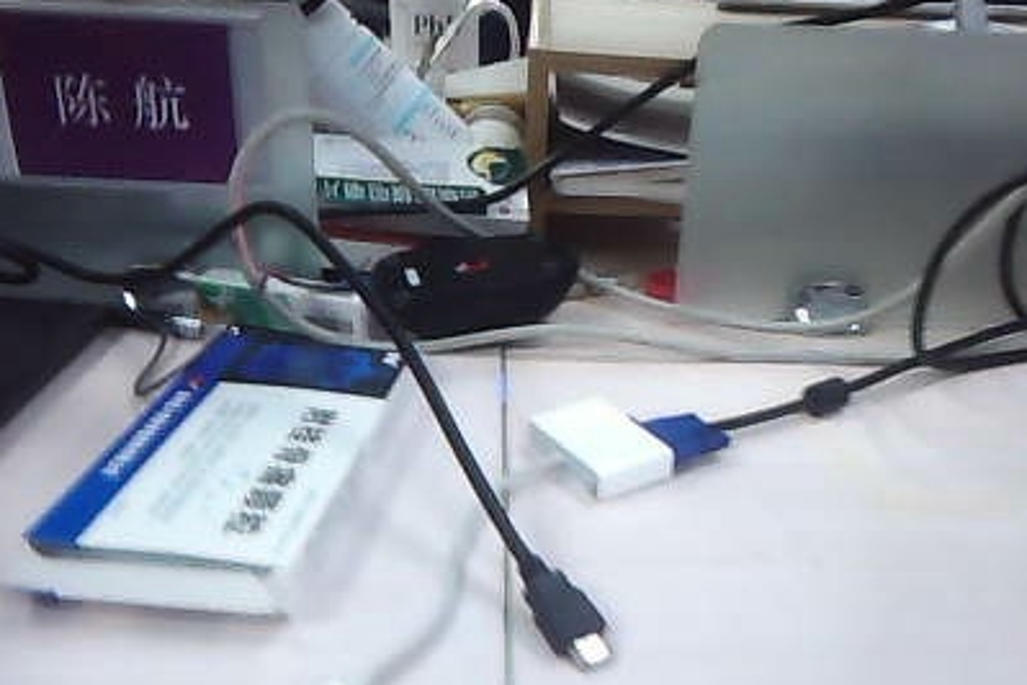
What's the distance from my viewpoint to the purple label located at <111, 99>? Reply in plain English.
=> 57.4 cm.
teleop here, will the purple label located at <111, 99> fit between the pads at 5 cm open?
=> no
